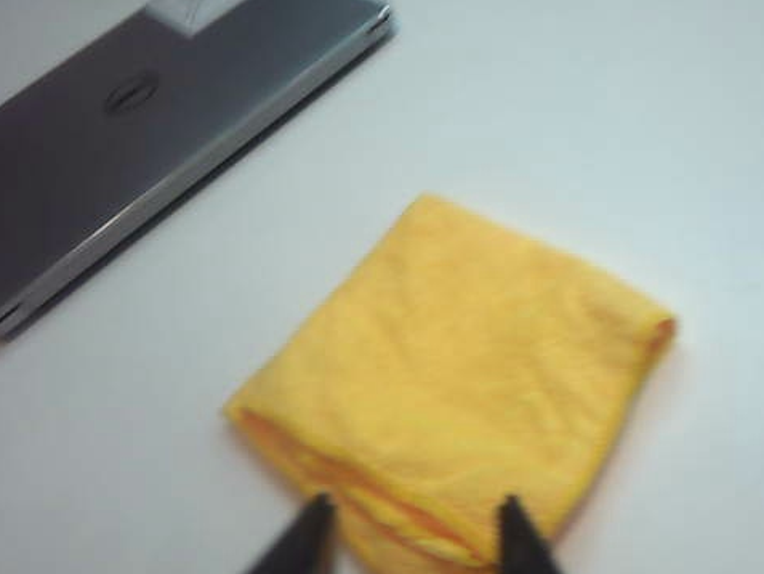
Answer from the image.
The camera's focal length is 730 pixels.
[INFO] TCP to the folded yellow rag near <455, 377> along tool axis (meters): 0.168
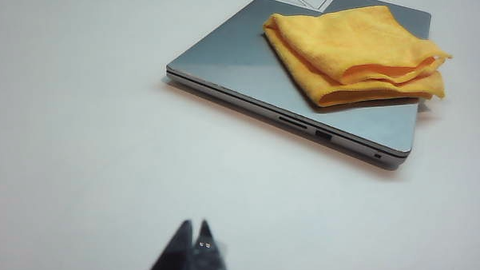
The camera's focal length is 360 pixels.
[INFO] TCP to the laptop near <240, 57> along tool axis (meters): 0.282
